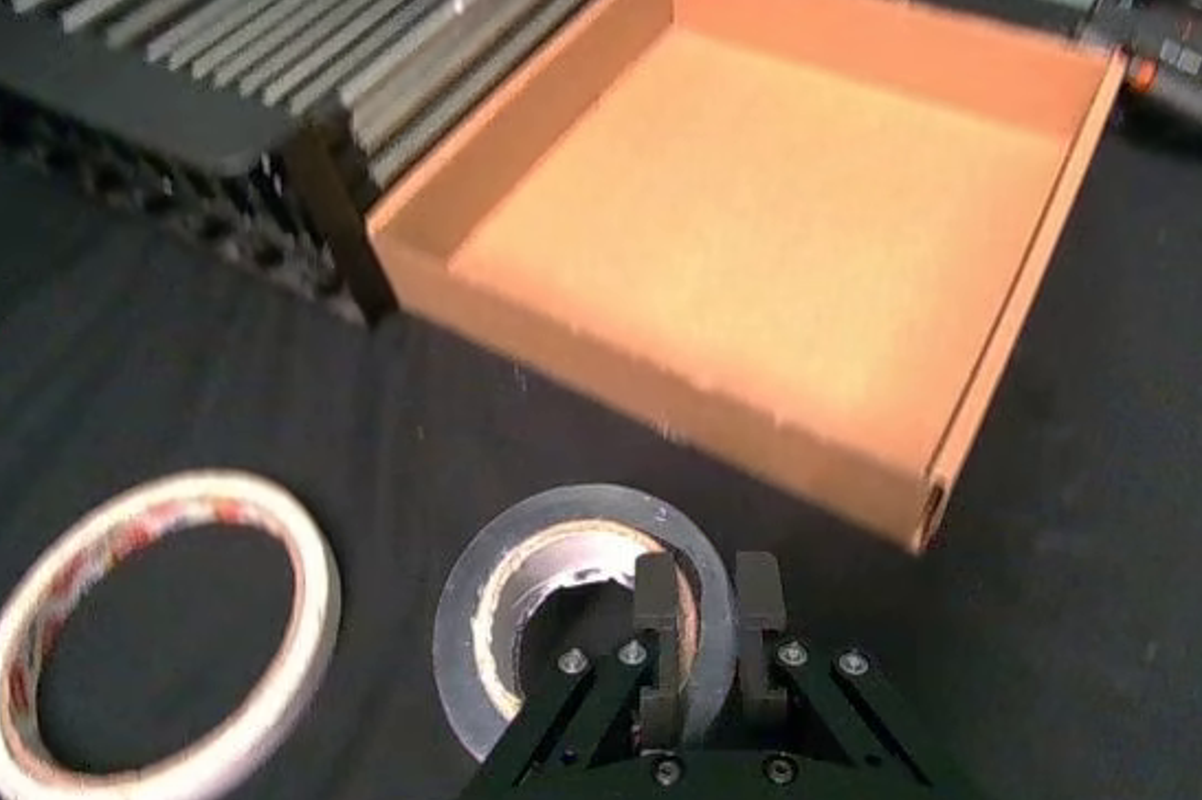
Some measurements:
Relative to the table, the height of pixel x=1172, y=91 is 25 millimeters.
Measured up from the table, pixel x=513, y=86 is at 42 millimeters.
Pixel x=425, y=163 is 42 millimeters above the table.
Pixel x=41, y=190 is 0 millimeters above the table.
